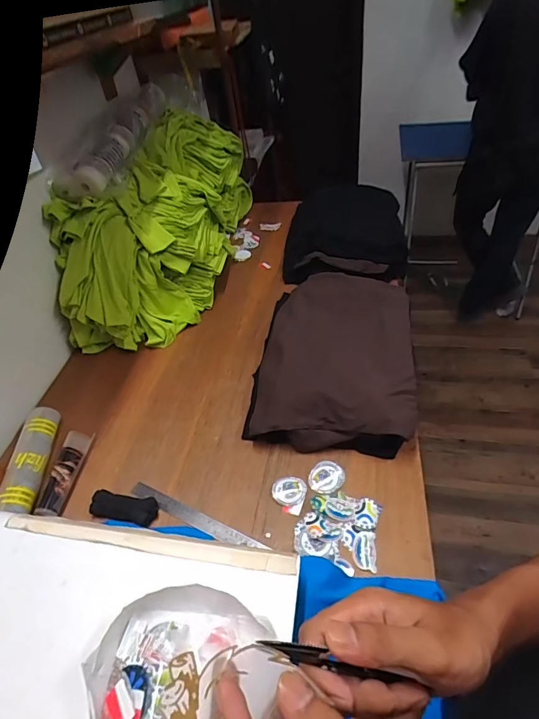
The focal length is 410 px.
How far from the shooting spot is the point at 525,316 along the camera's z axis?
7.169 feet

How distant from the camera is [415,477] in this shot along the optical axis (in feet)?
2.541

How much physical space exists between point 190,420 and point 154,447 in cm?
9.6

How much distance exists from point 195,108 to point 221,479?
1339 mm

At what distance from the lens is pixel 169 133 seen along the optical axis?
4.090 feet

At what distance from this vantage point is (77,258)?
3.419ft

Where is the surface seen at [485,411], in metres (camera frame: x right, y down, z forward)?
(0.945, 0.227, 1.793)

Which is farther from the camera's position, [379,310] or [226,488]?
[379,310]

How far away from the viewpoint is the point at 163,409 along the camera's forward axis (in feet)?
3.185

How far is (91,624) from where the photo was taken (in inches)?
20.14

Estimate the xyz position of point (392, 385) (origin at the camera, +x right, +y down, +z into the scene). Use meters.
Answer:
(0.262, 0.056, 0.875)

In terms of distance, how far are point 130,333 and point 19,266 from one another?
32.2 cm

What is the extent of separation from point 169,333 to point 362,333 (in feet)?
1.680

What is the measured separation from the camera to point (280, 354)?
957 mm

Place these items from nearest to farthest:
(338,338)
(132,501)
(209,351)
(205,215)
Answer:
(132,501) < (338,338) < (209,351) < (205,215)

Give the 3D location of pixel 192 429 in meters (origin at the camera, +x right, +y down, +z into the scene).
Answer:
(-0.174, 0.157, 0.921)

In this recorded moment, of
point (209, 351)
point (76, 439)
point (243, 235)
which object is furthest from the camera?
point (243, 235)

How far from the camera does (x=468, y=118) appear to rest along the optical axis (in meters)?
2.137

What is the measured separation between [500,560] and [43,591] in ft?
4.619

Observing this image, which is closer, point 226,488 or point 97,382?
point 226,488

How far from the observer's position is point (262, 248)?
4.678 ft

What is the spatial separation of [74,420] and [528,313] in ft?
7.406

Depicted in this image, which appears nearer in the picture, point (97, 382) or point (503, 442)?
point (97, 382)
